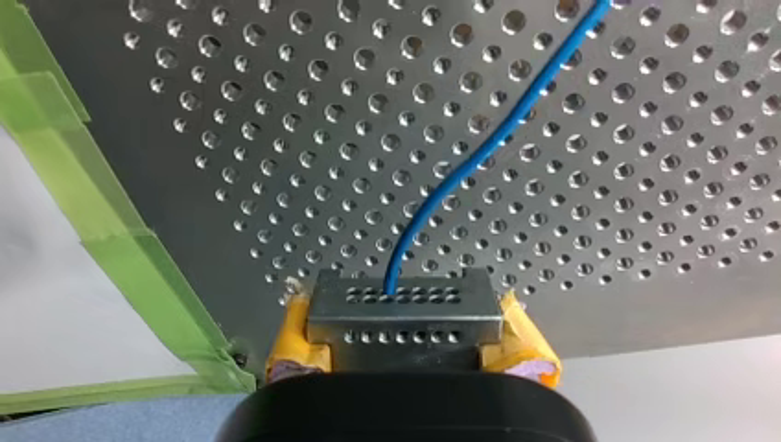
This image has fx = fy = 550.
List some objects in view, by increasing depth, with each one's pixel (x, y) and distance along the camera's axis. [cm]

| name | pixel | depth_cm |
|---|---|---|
| green tape | [39, 107] | 25.3 |
| perforated metal plate | [264, 142] | 25.9 |

